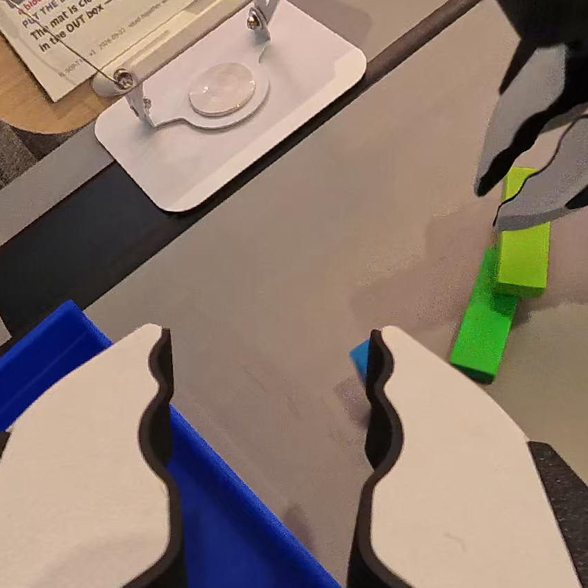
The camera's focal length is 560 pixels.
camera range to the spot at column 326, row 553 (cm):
32.6
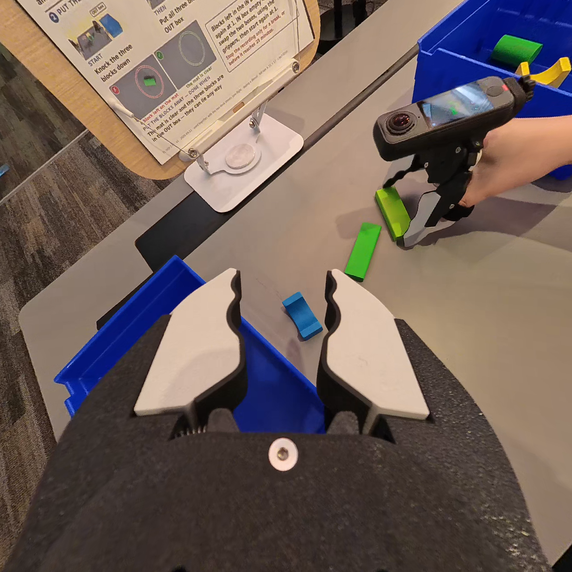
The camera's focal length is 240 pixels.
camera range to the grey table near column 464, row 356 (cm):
30.0
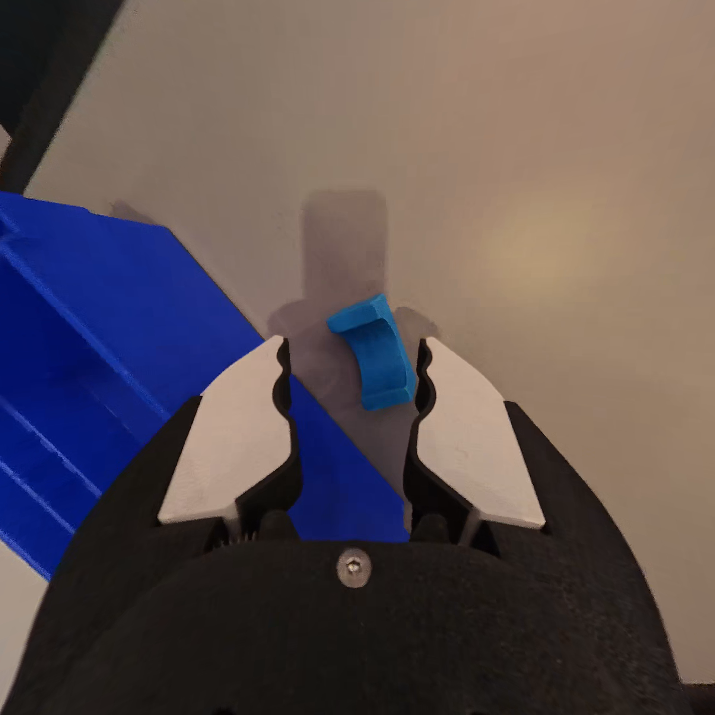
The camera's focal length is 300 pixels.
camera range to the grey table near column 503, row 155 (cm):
14.5
